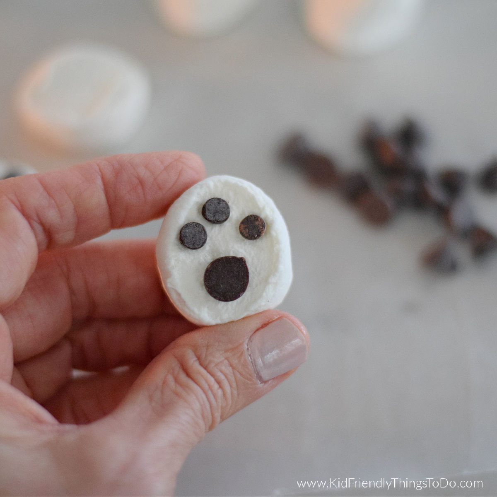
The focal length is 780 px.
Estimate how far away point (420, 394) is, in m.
0.230
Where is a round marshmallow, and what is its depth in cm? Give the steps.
Location: (223, 251)
Edges: (223, 175), (223, 321)
Size in pixels = 321 - 175 = 146 px
Physical size: about 3.1 cm
Distance from the camera = focal length * physical size / size in pixels = 780 * 3.1 / 146 = 16.6 cm
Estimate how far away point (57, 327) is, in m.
0.190
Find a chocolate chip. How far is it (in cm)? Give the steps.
Location: (226, 278)
Edges: (213, 297), (242, 256)
Size in pixels = sqrt((242 - 213)^2 + (297 - 256)^2) = 50 px
Physical size: about 1.0 cm
Distance from the camera = focal length * physical size / size in pixels = 780 * 1.0 / 50 = 15.6 cm
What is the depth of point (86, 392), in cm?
20.0
